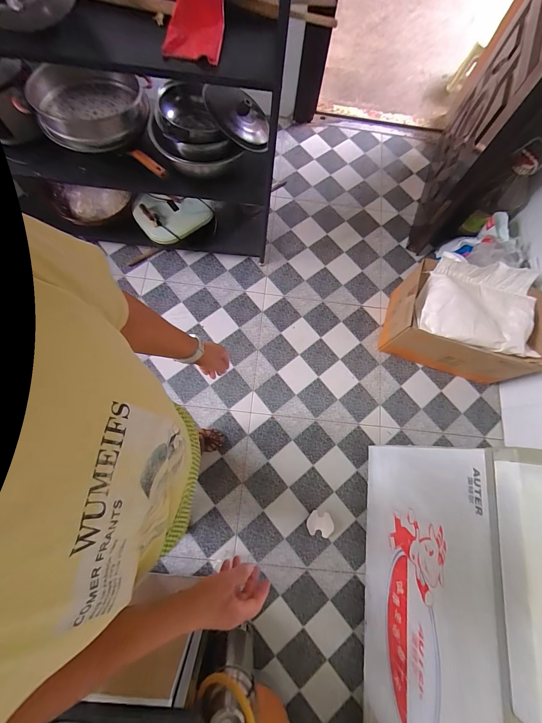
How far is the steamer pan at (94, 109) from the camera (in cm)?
106.3
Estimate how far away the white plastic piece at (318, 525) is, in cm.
129.9
